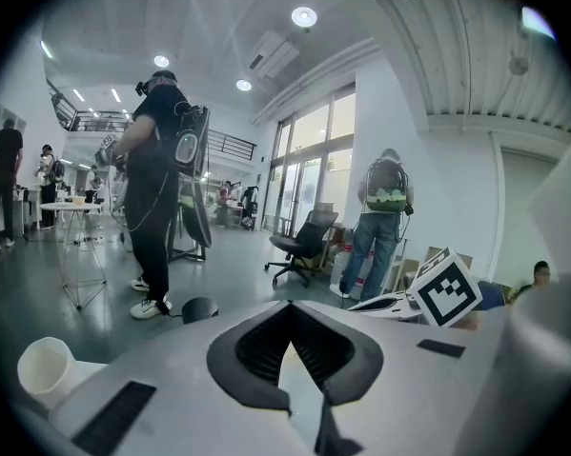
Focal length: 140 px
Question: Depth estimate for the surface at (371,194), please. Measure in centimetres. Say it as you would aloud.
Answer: One hundred thirteen centimetres

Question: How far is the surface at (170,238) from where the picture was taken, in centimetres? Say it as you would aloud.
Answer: One hundred forty-seven centimetres

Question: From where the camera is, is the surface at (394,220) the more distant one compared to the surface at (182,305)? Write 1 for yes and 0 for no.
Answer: 1

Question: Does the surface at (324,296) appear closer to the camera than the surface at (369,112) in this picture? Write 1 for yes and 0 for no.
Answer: 1

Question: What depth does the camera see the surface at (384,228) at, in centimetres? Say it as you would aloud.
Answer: One hundred seventeen centimetres

